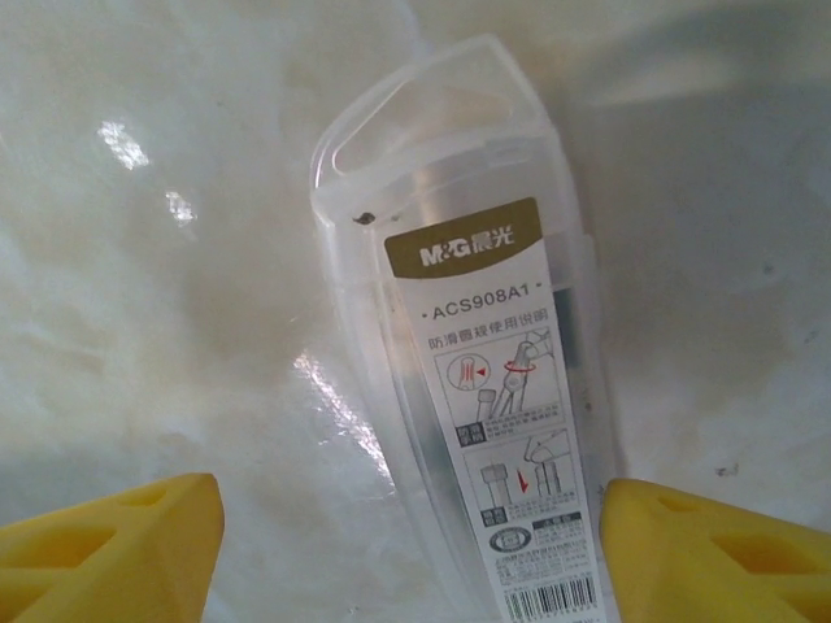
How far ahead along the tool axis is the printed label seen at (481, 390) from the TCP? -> Close to 0.9 centimeters.
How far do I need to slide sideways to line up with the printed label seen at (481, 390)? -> Best guess: 1.3 centimeters to the right.
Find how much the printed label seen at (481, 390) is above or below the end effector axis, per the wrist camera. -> A correction of 1.9 centimeters up.
